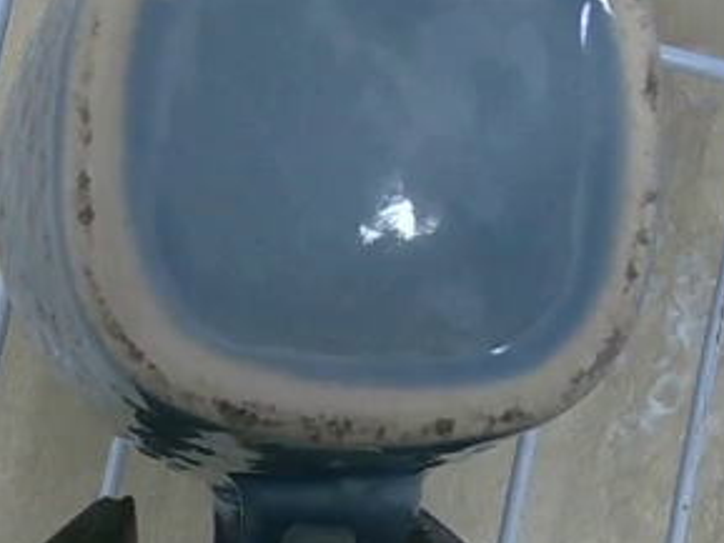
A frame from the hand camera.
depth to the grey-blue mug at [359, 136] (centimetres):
7.5
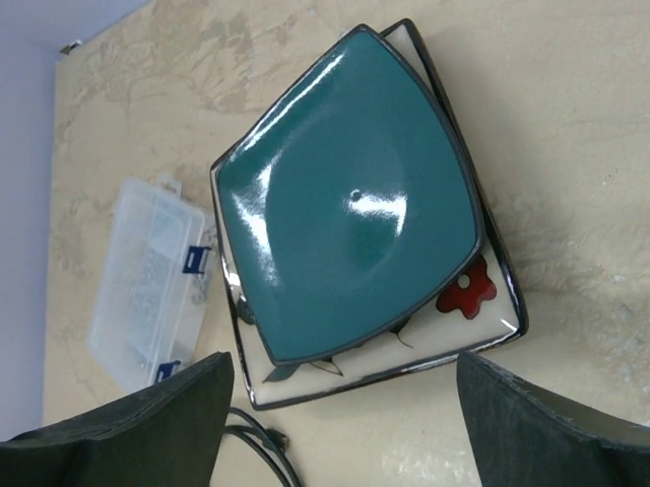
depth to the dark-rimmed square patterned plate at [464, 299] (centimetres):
24.0
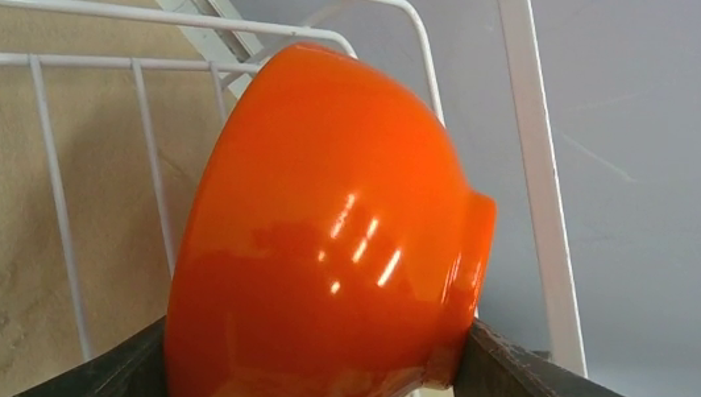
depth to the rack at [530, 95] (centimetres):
18.3
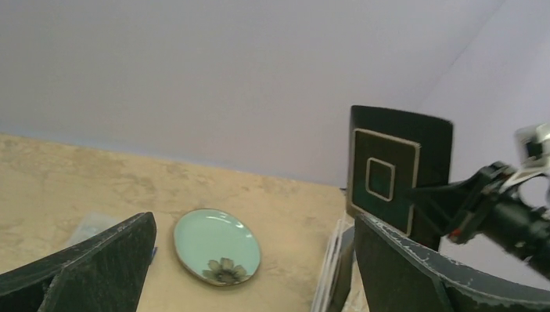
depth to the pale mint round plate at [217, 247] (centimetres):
73.4
